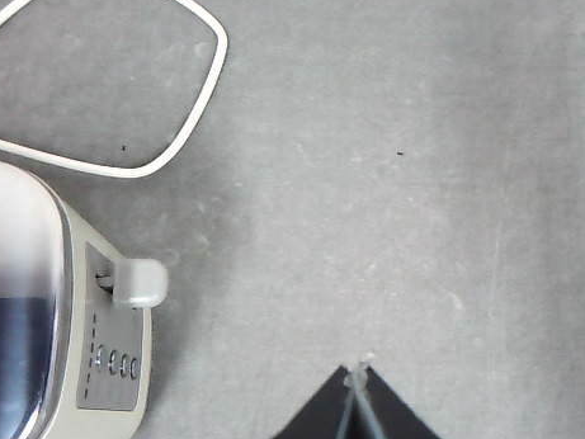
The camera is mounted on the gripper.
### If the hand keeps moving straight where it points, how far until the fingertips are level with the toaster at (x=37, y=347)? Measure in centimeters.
10.5 cm.

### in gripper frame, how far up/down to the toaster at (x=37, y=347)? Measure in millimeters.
50 mm down.

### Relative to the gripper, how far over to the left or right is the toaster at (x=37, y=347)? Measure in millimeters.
141 mm to the left.

